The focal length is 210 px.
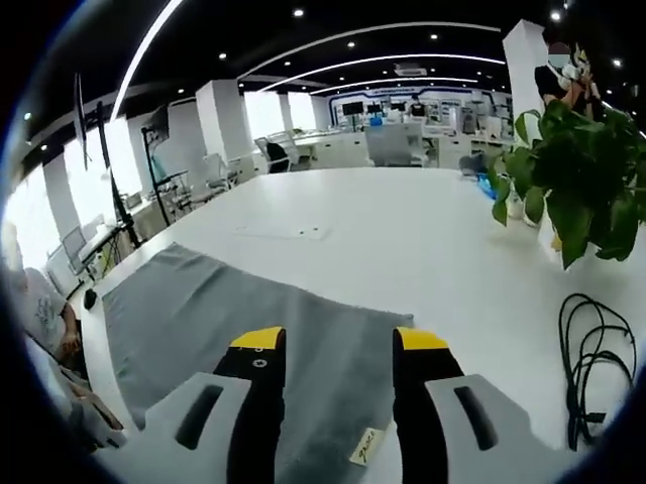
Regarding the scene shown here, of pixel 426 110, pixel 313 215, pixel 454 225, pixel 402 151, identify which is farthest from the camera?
pixel 426 110

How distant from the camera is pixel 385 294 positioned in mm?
283

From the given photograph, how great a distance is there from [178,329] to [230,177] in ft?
12.712

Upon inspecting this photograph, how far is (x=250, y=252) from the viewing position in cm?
43.6

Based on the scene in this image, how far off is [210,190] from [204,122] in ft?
6.874

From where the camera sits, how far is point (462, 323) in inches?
8.38

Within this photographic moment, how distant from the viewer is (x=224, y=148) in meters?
3.756

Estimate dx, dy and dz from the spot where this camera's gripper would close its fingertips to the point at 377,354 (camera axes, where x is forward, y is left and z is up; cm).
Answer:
(7.7, -3.6, -7.6)

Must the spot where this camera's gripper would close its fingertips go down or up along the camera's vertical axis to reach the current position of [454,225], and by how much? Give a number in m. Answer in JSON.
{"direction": "up", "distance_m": 0.076}

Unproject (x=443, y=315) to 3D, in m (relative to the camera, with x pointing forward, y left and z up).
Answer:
(0.232, -0.139, -0.103)

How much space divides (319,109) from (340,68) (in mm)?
1605

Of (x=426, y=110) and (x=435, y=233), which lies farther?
(x=426, y=110)

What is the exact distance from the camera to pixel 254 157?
384.0cm

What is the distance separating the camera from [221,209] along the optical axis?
2.488 feet

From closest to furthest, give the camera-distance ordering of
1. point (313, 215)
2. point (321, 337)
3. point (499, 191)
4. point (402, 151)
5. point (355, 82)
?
point (321, 337) → point (499, 191) → point (313, 215) → point (402, 151) → point (355, 82)

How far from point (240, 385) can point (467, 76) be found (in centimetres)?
733.9

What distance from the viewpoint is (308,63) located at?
13.131 feet

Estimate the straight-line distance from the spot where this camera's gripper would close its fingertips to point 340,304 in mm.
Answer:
157

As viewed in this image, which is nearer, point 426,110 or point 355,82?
point 426,110

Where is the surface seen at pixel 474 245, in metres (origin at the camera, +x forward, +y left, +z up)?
(0.336, -0.263, -0.020)

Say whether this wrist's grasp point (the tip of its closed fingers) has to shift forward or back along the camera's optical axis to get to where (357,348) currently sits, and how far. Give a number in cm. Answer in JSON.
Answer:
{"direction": "forward", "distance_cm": 8.8}

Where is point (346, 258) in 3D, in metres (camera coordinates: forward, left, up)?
(0.370, -0.022, -0.042)

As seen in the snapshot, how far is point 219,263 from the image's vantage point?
0.409m

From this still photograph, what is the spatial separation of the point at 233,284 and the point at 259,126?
598.0cm

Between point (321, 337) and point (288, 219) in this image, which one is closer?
point (321, 337)

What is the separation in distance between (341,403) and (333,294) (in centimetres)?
16.0

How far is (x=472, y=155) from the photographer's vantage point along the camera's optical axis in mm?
640
